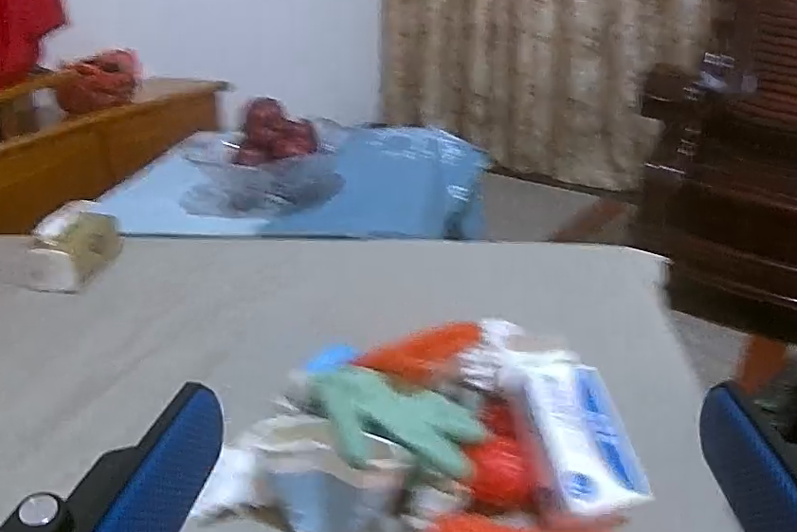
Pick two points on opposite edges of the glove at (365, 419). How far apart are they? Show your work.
Real span ~ 8.8 cm
Edges: (314, 402), (461, 451)
Span in the image = sqrt((461 - 314)**2 + (451 - 402)**2) = 155 px
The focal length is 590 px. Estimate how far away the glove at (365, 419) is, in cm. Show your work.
Depth = focal length * real span / span in the image = 590 * 8.8 / 155 = 33.5 cm
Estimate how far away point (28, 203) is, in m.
1.085
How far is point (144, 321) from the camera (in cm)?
51.4
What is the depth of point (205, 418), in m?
0.101
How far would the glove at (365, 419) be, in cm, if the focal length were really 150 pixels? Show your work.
Depth = focal length * real span / span in the image = 150 * 8.8 / 155 = 8.5 cm
